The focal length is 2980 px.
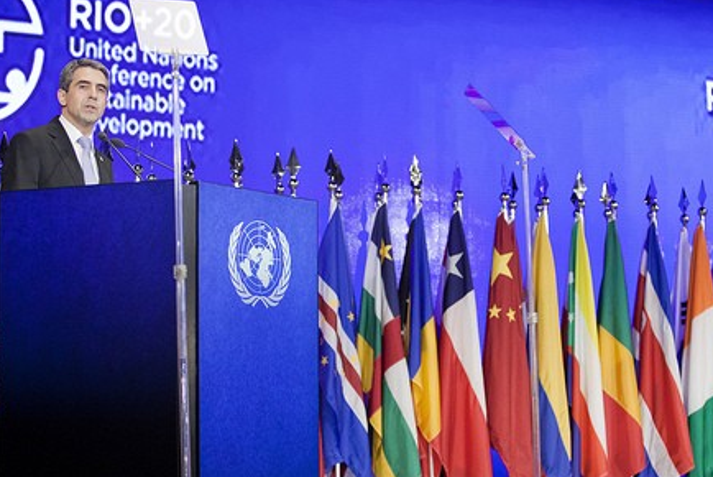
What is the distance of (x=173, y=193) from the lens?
7.05 m

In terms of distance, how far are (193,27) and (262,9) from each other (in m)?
10.2

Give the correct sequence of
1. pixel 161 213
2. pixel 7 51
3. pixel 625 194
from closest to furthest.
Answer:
pixel 161 213 → pixel 7 51 → pixel 625 194

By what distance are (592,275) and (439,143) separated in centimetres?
125

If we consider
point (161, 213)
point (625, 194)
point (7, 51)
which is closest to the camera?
point (161, 213)

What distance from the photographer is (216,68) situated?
17.0 m

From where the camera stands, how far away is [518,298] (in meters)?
17.3

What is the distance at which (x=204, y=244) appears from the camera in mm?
7080

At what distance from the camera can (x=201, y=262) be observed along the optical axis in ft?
23.2

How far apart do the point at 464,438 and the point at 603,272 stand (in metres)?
1.67

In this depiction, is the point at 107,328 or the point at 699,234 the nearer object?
the point at 107,328

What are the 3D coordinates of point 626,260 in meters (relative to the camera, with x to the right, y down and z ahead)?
(1.75, 0.14, 19.25)

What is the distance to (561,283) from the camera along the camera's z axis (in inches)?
728

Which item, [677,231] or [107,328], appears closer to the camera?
[107,328]

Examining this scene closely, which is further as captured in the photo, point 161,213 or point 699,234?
point 699,234

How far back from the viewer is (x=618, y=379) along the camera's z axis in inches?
696

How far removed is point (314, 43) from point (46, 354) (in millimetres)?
10481

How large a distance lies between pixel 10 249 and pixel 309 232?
77 centimetres

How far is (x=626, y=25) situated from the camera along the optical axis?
19.8m

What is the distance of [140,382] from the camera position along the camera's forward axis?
7.10 metres

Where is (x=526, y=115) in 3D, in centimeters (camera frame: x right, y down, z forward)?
(107, -77, 1879)

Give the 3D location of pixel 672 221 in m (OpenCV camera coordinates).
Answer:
(2.08, -0.11, 19.57)

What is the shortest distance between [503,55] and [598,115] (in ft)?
3.12
